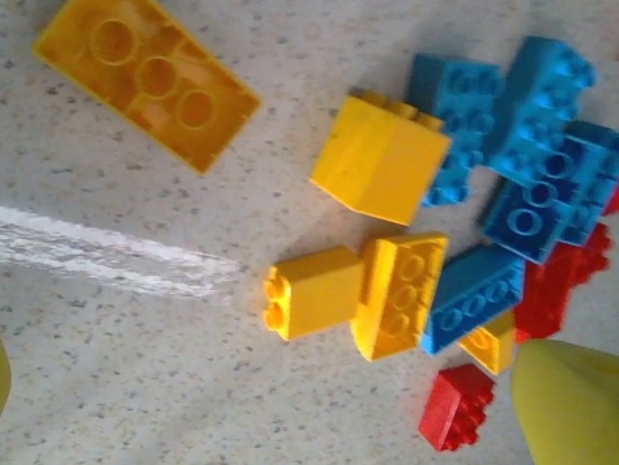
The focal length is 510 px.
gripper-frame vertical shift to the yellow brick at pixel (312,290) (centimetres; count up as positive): -7.0
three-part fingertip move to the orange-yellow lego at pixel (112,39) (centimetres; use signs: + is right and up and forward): -4.1, +4.3, +7.4
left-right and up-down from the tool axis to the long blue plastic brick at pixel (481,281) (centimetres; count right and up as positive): +11.4, -9.2
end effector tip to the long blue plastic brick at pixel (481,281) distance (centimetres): 20.2
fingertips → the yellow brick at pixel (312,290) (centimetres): 12.7
